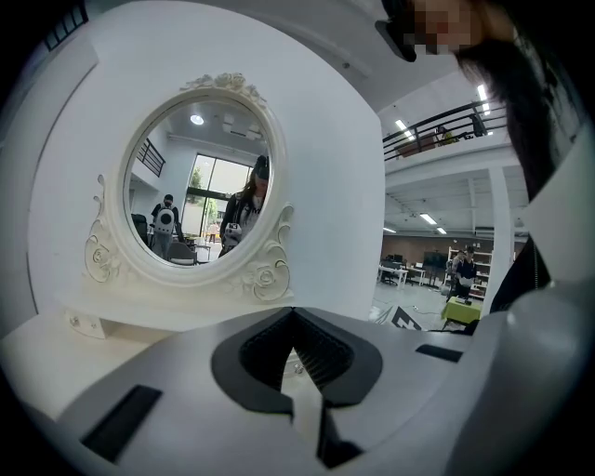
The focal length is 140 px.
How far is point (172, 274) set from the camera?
11.36 inches

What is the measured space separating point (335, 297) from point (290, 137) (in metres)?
0.653

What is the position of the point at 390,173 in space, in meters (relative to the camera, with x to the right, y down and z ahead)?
(2.028, -1.363, 2.467)

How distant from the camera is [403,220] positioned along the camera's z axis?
13.020ft

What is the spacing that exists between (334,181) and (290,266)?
14.44 inches

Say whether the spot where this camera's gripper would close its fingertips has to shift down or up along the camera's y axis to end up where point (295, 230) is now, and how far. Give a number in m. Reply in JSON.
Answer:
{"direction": "up", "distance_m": 0.079}

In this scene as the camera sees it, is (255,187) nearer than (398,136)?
Yes

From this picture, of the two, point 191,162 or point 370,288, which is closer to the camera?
point 191,162

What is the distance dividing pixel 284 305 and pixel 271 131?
0.564m

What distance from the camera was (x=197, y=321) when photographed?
260 millimetres

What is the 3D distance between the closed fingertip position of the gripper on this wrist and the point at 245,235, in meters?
0.310

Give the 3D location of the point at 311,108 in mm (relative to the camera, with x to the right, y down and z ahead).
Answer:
(71, -543, 460)

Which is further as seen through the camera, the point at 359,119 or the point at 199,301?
the point at 359,119

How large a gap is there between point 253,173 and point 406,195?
3.917 meters

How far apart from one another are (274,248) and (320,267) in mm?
205

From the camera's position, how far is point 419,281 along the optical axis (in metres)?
4.313

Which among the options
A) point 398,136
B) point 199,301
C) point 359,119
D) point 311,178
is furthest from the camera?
point 398,136

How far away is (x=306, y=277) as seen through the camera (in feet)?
1.618

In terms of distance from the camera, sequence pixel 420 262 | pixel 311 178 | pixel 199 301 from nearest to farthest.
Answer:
pixel 199 301 < pixel 311 178 < pixel 420 262

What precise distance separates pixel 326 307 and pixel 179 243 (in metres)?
0.571

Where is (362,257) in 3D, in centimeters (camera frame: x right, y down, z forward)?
(31.6, 9.6, 61.8)

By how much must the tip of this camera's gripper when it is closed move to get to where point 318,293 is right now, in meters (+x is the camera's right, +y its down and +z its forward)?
(0.084, 0.163, 0.409)

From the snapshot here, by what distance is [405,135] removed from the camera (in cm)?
204.5

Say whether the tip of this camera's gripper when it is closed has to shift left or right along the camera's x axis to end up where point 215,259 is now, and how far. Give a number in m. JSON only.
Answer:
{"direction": "left", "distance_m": 0.230}

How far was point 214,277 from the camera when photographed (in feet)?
1.094

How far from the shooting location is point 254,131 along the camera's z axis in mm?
382

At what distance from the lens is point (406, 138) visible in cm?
205.6
